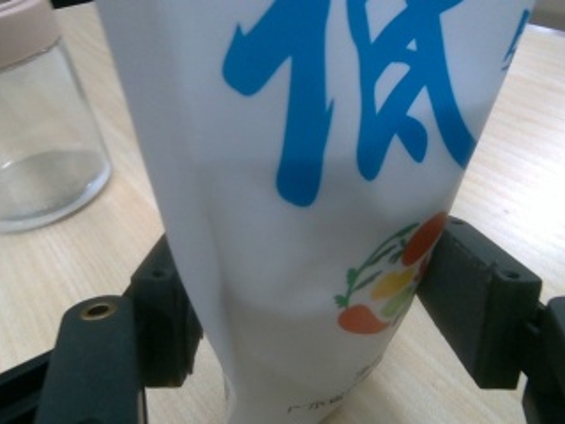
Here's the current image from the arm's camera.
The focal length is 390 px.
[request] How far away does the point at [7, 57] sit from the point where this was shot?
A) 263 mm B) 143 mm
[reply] B
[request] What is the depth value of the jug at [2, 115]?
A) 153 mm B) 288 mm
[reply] A
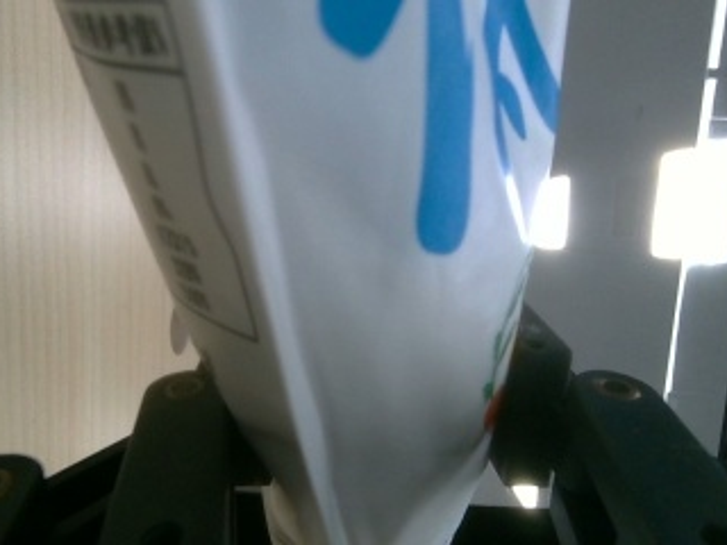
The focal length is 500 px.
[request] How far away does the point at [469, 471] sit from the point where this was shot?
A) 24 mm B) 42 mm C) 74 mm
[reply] C
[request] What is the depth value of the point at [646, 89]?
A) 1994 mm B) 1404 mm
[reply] A
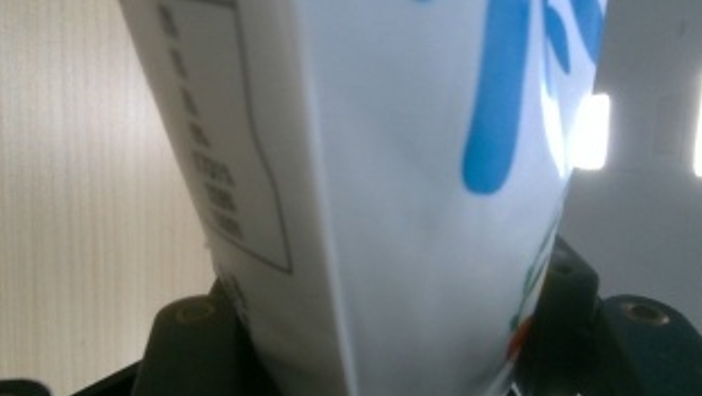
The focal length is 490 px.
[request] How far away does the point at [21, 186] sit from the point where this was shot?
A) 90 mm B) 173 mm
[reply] B
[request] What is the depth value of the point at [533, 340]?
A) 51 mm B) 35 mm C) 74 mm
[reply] C
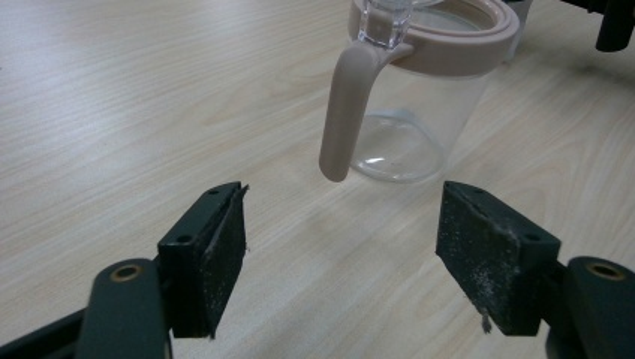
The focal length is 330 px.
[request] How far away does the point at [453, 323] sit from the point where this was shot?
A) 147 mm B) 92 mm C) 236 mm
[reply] A
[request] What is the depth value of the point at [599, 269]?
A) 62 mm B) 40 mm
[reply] A
